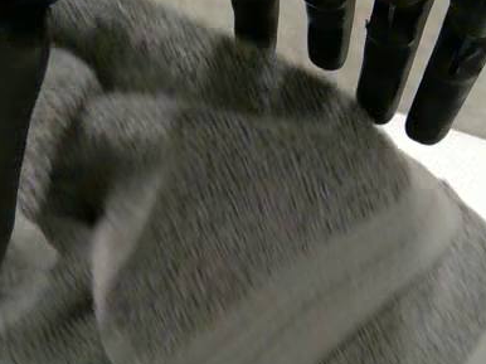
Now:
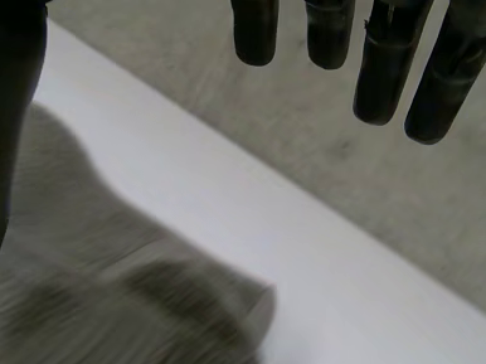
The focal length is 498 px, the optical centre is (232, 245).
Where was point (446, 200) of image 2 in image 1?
out of view
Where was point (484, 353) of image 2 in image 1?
out of view
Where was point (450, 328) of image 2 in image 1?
out of view
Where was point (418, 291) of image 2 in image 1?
out of view
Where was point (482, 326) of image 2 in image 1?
out of view
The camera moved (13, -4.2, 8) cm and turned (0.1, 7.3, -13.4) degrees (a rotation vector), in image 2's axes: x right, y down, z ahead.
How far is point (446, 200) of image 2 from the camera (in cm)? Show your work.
Match in image 1: out of view, so can't triangulate
Depth by eye ≈ 58.8 cm
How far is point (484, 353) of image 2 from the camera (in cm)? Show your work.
Match in image 1: out of view, so can't triangulate
Depth by eye ≈ 50.2 cm
